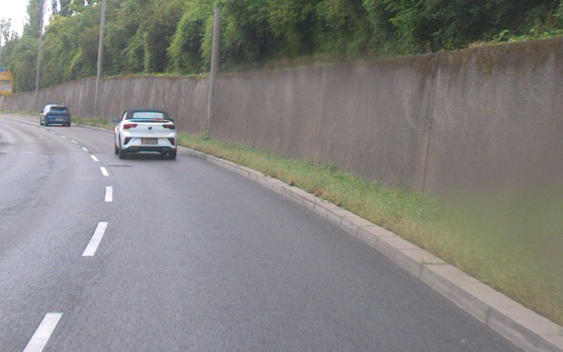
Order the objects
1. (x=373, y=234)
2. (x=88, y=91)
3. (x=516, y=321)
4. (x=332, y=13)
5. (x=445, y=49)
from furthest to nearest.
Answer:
1. (x=88, y=91)
2. (x=332, y=13)
3. (x=445, y=49)
4. (x=373, y=234)
5. (x=516, y=321)

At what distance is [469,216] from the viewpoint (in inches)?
458

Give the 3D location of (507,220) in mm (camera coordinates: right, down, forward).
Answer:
(2464, 461, 10593)

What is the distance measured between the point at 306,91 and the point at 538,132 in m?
13.7

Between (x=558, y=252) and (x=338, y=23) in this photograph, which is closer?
(x=558, y=252)

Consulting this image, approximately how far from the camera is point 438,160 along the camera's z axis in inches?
550

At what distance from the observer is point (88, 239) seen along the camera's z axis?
37.9 ft

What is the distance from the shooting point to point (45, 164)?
25.4 m

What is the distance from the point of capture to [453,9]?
17491mm

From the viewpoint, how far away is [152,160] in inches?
1099

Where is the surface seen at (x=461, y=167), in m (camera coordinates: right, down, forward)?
(2.41, -0.12, 12.93)

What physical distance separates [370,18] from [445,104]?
383 inches

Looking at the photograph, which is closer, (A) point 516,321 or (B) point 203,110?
(A) point 516,321

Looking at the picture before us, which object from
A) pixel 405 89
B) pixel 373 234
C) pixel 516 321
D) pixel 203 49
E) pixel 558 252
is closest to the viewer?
pixel 516 321

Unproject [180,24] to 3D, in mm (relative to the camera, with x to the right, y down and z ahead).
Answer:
(-4860, -6899, 45042)

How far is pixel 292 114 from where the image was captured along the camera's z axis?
25.1 m

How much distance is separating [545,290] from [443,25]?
45.5 ft

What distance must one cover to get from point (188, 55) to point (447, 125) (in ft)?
121

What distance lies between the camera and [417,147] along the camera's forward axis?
15.1 m

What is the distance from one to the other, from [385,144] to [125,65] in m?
52.9

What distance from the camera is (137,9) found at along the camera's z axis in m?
67.9

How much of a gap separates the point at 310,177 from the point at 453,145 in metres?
4.53
